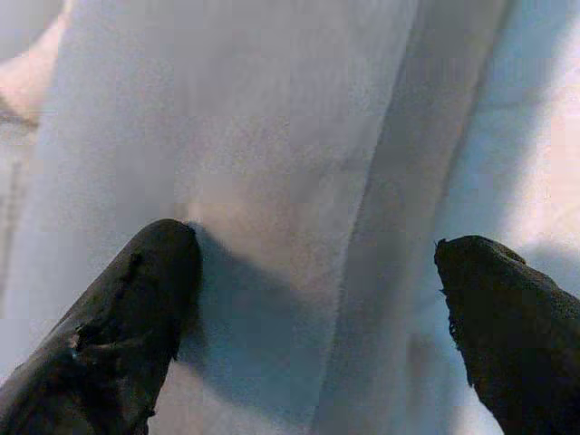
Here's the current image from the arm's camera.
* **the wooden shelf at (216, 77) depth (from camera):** Not in view
* **the grey fabric at (273, 137) distance from lens:** 10 centimeters
